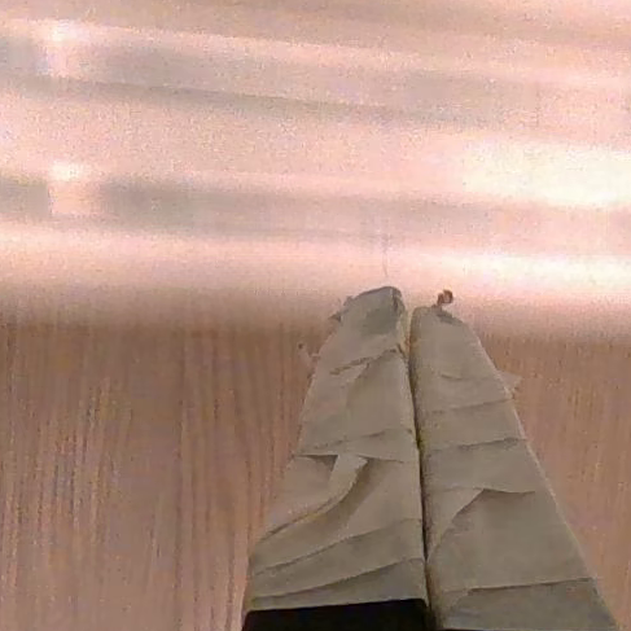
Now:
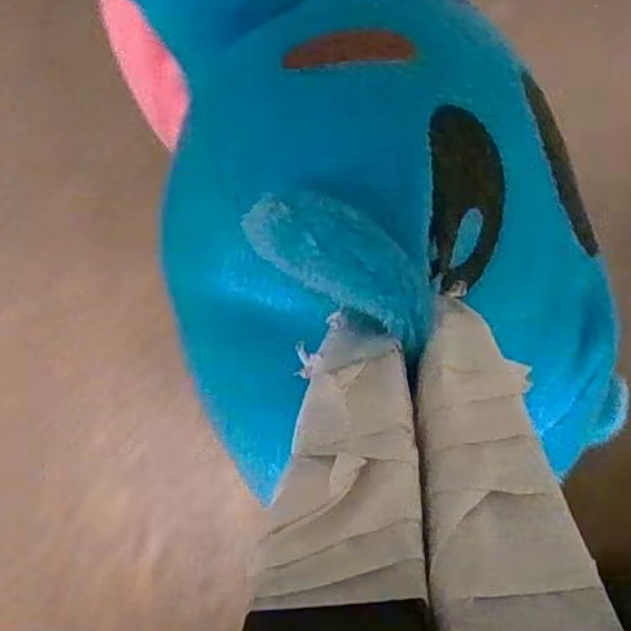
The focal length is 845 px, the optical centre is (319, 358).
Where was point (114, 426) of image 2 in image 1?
out of view
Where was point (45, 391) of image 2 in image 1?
out of view
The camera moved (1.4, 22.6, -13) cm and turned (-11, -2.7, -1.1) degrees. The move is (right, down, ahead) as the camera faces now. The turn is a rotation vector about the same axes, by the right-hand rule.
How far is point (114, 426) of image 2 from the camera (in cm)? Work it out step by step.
Match in image 1: out of view, so can't triangulate
Estimated depth: about 59.3 cm
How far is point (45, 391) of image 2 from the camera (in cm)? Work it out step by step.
Match in image 1: out of view, so can't triangulate
Estimated depth: about 57.5 cm
